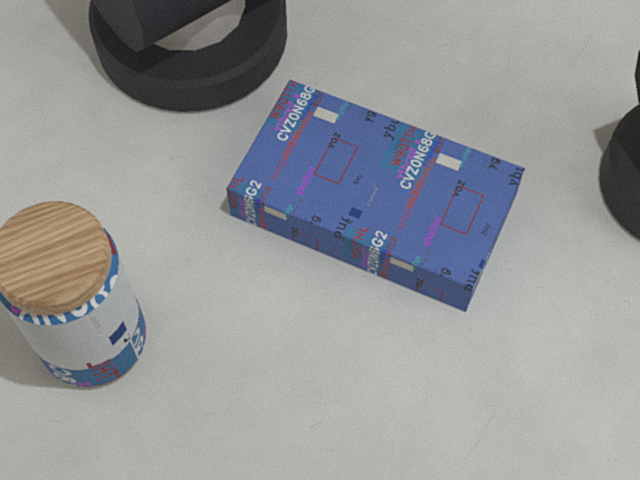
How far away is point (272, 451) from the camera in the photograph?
610mm

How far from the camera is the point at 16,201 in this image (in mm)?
689

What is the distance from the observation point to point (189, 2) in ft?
2.084

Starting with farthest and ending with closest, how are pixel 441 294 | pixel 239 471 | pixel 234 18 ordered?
pixel 234 18
pixel 441 294
pixel 239 471

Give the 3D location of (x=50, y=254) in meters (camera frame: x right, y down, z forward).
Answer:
(-0.140, 0.008, 0.533)

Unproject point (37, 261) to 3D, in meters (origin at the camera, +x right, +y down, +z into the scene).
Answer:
(-0.146, 0.011, 0.532)

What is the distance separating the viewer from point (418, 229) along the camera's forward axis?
63.6 cm

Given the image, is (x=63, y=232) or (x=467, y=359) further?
(x=467, y=359)

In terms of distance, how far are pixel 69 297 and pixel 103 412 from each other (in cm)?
12.3

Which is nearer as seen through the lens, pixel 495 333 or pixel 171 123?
pixel 495 333

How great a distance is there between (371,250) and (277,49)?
17.5 centimetres

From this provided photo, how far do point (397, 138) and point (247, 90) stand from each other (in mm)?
120

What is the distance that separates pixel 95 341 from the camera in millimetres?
570

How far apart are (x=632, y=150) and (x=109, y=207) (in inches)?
13.57

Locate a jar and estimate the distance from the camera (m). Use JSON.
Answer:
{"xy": [70, 293], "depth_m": 0.523}

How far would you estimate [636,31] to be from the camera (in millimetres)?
753

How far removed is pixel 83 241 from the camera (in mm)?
537

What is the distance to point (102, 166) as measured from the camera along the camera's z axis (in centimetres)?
70.1
